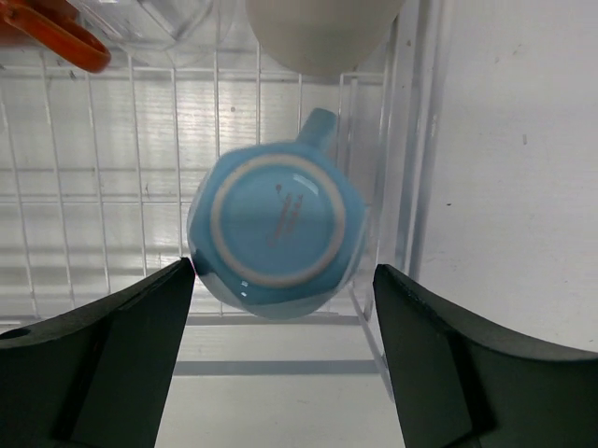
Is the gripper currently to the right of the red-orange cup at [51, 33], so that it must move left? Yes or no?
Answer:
Yes
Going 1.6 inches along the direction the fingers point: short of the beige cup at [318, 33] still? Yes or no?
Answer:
Yes
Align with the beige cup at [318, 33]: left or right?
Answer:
Right, as far as I can tell.
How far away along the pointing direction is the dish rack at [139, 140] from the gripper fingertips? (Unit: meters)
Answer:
Roughly 0.143 meters.
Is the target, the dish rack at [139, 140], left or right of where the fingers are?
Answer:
Left, judging by the image.
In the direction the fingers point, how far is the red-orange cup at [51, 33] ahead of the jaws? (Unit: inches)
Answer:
About 4.0 inches, forward only.
